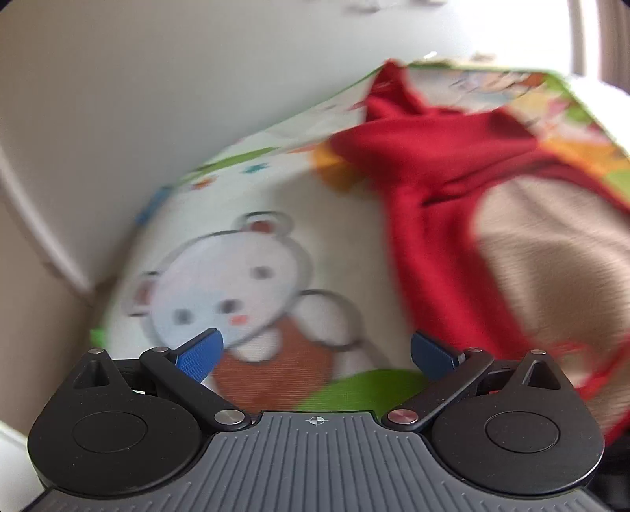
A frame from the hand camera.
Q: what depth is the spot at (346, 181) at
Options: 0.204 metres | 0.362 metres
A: 0.362 metres
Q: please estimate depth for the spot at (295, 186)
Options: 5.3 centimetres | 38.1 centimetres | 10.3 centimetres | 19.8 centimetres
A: 38.1 centimetres
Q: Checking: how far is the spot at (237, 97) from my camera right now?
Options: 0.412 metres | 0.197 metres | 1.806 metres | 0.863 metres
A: 0.863 metres
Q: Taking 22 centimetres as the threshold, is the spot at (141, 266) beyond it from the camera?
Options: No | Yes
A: Yes
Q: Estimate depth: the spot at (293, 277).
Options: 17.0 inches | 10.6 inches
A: 10.6 inches
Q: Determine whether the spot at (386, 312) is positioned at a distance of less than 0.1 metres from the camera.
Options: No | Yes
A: No
